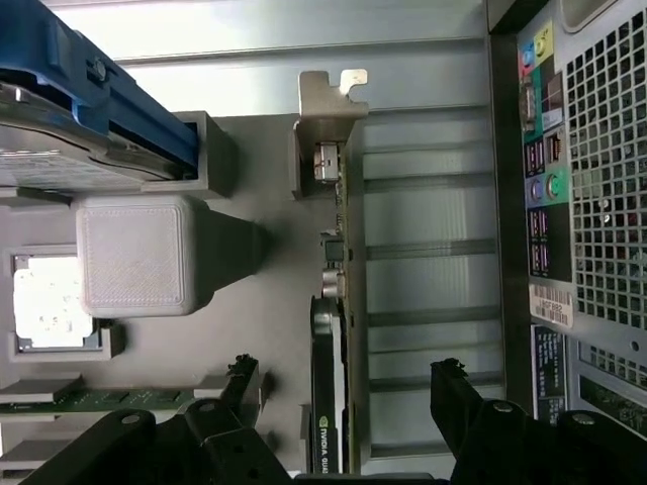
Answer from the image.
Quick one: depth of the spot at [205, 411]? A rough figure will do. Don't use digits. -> ten centimetres
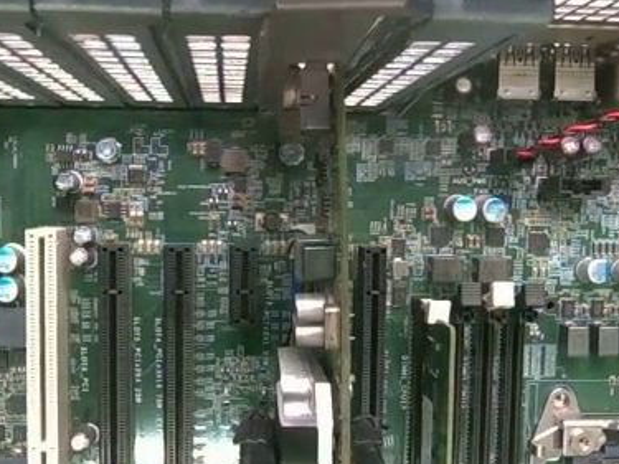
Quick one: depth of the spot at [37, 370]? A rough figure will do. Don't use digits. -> nineteen centimetres
